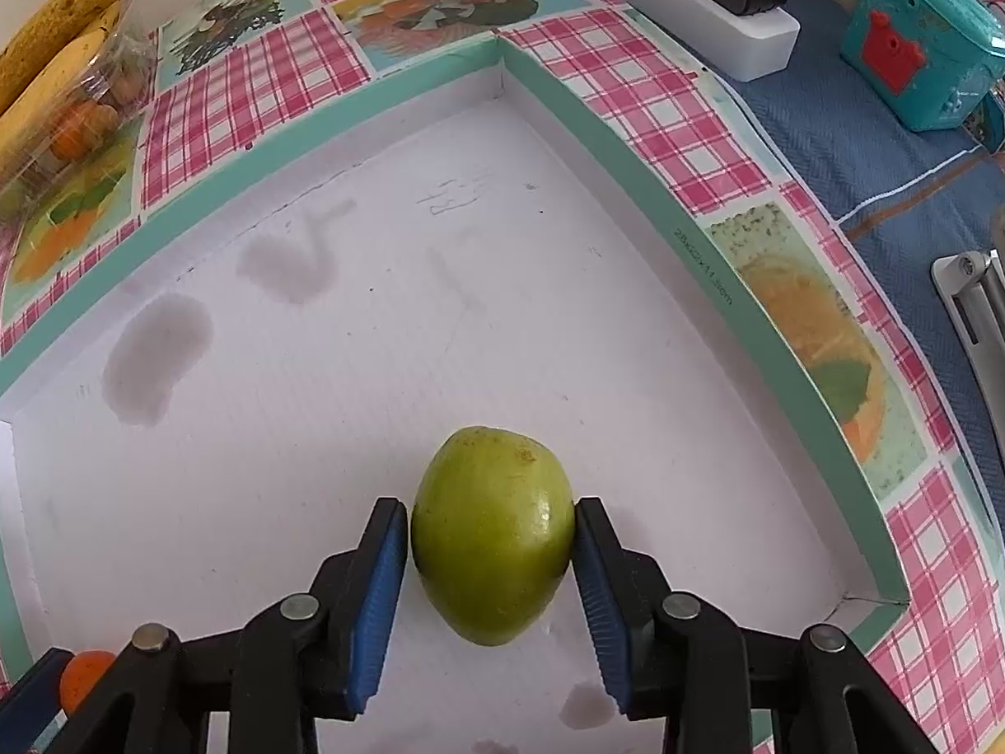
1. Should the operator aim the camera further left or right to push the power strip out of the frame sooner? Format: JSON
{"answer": "left"}
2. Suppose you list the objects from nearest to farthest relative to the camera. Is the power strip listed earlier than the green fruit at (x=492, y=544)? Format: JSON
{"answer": "no"}
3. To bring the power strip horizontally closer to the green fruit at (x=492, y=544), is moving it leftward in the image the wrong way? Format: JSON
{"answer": "no"}
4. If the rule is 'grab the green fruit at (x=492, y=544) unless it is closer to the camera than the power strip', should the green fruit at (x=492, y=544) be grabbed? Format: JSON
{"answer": "no"}
